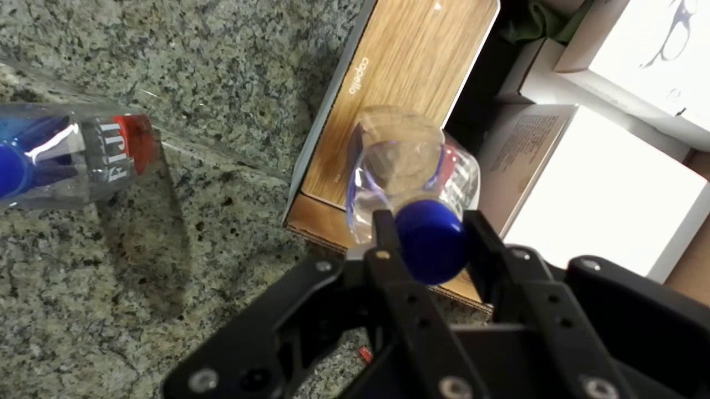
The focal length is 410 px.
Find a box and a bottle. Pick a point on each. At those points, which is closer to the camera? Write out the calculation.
Box: at (588, 194), depth ≈ 30.5 cm
Bottle: at (77, 148), depth ≈ 23.2 cm
Comparison: 23.2 < 30.5
Closer: bottle
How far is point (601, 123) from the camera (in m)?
0.295
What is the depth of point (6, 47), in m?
0.423
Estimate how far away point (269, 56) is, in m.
0.463
